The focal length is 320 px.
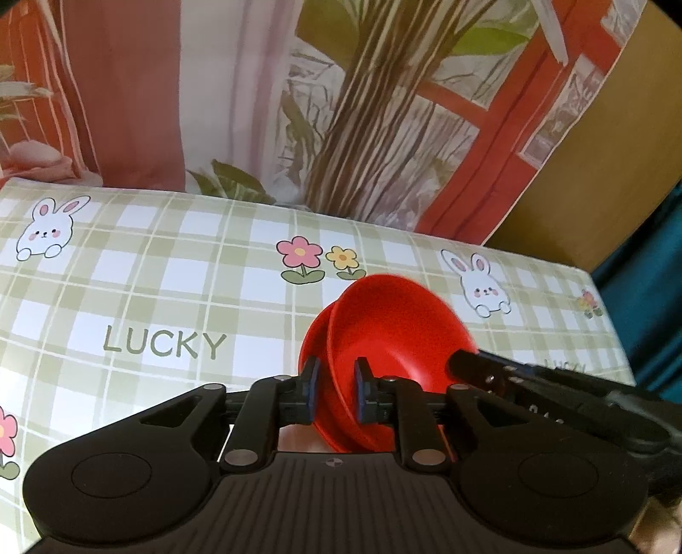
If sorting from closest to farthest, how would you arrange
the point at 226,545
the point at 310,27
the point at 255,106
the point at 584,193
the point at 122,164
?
the point at 226,545 < the point at 310,27 < the point at 255,106 < the point at 122,164 < the point at 584,193

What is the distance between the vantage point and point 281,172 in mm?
318

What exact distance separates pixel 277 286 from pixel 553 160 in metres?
0.34

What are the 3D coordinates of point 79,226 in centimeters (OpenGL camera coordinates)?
(-23.9, 5.7, -22.4)

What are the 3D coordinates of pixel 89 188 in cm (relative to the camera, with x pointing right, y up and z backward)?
(-27.2, 11.1, -26.5)

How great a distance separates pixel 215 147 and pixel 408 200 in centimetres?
21.9

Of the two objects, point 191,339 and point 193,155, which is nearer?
point 191,339

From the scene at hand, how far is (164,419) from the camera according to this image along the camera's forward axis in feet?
0.24

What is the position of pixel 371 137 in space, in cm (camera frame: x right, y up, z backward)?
(3.6, 14.3, -27.9)

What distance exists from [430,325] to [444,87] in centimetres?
20.5

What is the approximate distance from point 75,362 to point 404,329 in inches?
9.13

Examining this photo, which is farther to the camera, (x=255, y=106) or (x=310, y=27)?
(x=255, y=106)

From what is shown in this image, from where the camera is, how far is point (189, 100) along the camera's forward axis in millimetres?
226

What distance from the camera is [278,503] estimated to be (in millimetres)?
46

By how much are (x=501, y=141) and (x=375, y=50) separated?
6.35 inches

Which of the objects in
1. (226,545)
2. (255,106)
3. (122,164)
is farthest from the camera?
(122,164)

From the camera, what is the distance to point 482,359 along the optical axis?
0.550 feet

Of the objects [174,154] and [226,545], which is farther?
[174,154]

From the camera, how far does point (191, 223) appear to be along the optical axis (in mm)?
265

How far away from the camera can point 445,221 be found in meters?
0.37

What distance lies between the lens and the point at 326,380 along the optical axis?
13.3cm

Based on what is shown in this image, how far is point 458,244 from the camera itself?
0.37 metres

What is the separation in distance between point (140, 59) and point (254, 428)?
0.28 meters
